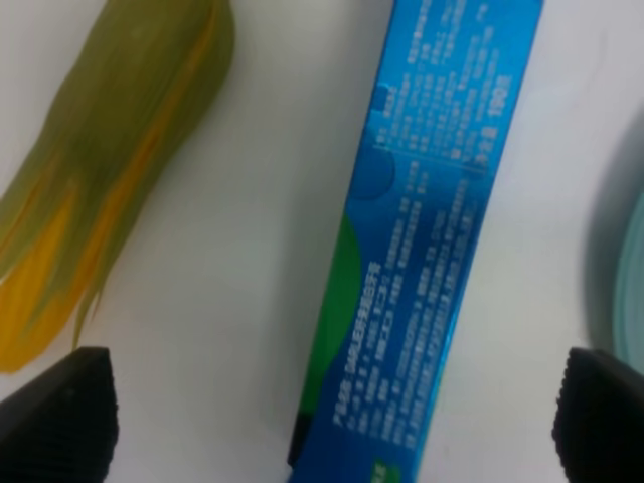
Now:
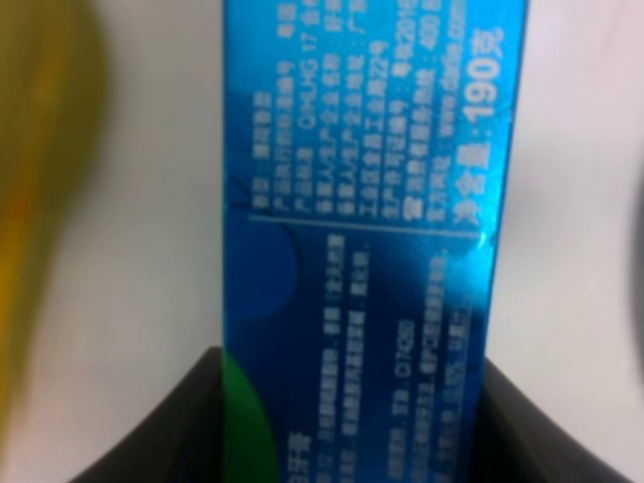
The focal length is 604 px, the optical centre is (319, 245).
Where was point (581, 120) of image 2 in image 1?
[573, 130]
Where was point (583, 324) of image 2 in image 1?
[554, 289]
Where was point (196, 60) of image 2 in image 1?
[284, 46]
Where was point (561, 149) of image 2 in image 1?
[556, 151]
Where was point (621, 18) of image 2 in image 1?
[612, 58]
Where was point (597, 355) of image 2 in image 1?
[562, 315]
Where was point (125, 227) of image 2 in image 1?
[205, 171]
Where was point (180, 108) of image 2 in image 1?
[265, 81]
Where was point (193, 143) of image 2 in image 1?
[271, 110]
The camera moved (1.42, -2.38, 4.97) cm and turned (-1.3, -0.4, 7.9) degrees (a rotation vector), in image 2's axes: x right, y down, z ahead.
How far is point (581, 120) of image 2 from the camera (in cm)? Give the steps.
Match in image 1: (573, 130)
Lens distortion: small
Without the rotation = (573, 130) rotated by (1.3, 0.4, -7.9) degrees = (560, 81)
Parallax in y = 81 - 120 = -39 px
Pixels from centre = 81 - 245 = -164 px
Depth = (focal length × move down - pixels from centre × move ahead) / parallax = (604 × (-2.38) - (-164) × 4.97) / (-39) = (-1437.52 - (-815.08)) / (-39) = -622.44 / (-39) = 16.0 cm
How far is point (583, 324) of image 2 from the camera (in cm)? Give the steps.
Match in image 1: (554, 289)
Lens distortion: small
Without the rotation = (554, 289) rotated by (1.3, 0.4, -7.9) degrees = (562, 242)
Parallax in y = 242 - 324 = -82 px
Pixels from centre = 242 - 245 = -3 px
Depth = (focal length × move down - pixels from centre × move ahead) / parallax = (604 × (-2.38) - (-3) × 4.97) / (-82) = (-1437.52 - (-14.91)) / (-82) = -1422.61 / (-82) = 17.3 cm
